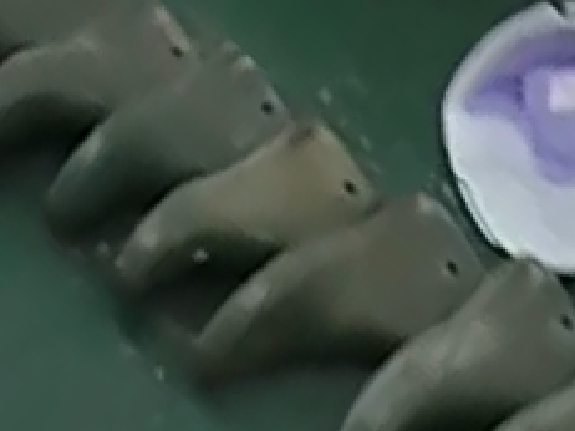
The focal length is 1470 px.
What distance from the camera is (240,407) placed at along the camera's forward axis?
78.7 cm

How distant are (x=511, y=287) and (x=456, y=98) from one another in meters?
0.156

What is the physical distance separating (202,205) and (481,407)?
0.185 metres

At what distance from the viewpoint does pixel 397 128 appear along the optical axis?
3.044 ft

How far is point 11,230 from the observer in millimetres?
868

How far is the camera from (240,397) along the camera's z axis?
0.788m

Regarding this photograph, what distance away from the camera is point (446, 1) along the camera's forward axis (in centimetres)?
99.1

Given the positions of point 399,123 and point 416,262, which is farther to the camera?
point 399,123

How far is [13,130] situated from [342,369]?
0.244 m

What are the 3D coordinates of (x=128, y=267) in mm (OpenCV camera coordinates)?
(-87, 28, 795)

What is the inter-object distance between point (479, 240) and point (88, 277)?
0.226 m

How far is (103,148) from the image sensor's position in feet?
2.758

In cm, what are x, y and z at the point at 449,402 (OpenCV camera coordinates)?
(8.1, 9.4, 74.7)

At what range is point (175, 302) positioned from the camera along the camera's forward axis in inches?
32.23

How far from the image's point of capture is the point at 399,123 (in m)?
0.932

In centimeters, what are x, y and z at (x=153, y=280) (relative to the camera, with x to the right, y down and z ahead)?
(-7.4, 3.6, 80.6)

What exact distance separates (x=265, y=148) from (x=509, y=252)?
0.151 meters

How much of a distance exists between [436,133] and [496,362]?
202 millimetres

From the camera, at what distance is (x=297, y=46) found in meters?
0.969
